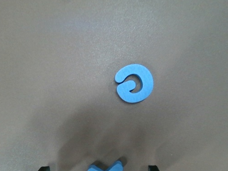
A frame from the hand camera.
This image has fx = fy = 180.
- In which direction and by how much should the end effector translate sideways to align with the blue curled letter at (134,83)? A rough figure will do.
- Right 3 centimetres.
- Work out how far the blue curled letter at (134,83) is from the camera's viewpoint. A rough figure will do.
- 14 centimetres.
